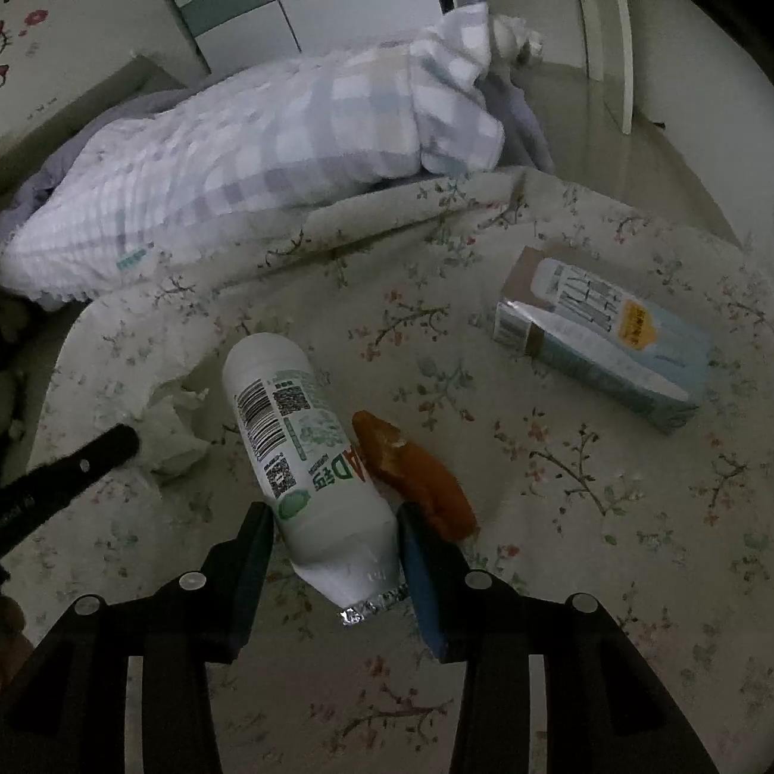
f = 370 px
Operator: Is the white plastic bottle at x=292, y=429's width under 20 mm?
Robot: no
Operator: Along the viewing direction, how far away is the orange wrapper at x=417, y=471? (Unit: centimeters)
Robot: about 14.9 cm
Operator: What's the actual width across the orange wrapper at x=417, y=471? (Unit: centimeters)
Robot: about 2.2 cm
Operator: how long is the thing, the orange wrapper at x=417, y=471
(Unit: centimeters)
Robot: about 6.9 cm
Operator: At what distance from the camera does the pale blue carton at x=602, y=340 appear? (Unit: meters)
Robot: about 0.135 m
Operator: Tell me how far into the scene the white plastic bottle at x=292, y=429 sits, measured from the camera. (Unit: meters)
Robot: about 0.117 m
